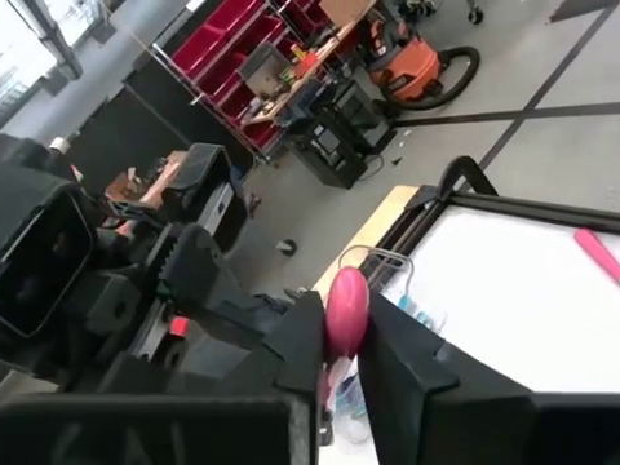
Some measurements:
| depth reading for the surface at (x=482, y=105) | 2.6 m |
| distance camera to the surface at (x=432, y=125) | 2.8 m |
| the surface at (x=485, y=351) camera depth | 0.5 m |
